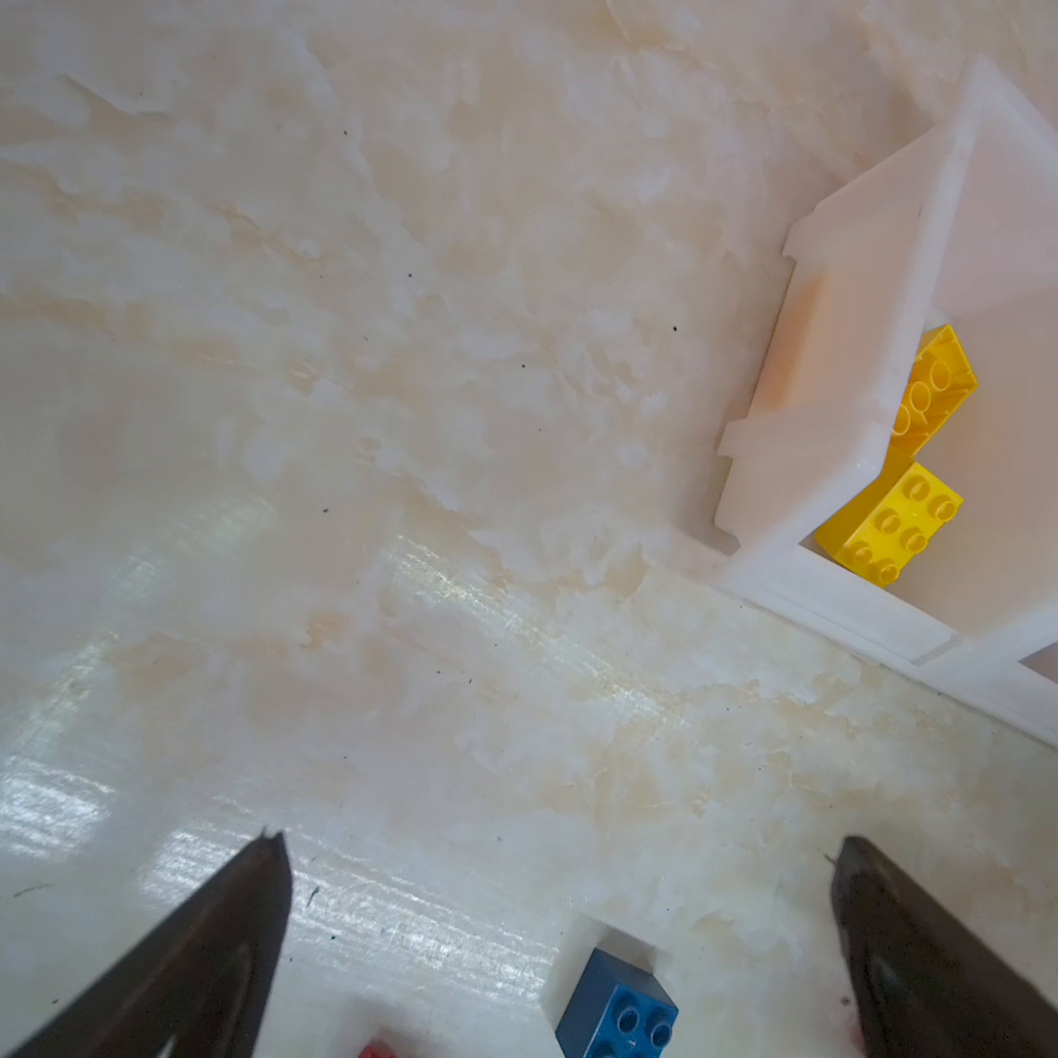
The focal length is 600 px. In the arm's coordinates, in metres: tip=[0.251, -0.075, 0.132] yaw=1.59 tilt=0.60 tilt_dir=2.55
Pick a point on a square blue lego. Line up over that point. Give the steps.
Square blue lego: pixel (616, 1022)
Going straight down, the gripper lands at: (425, 685)
Offset right in the image ≈ 0.064 m
Offset up in the image ≈ -0.113 m
Image right, in the arm's axes = (cos(yaw), sin(yaw)) = (cos(1.59), sin(1.59)) = (-0.019, 1.000)
Image up, in the arm's axes = (-sin(yaw), cos(yaw)) = (-1.000, -0.019)
Move = offset right × image right + offset up × image up = 0.064 × (-0.019, 1.000) + (-0.113) × (-1.000, -0.019) = (0.112, 0.066) m
Target = tip + move = (0.251, -0.075) + (0.112, 0.066) = (0.363, -0.009) m
Length of the move = √(0.112² + 0.066²) = 0.130 m
Already lined up (within 0.02 m)? 0.130 ≥ 0.02, so no
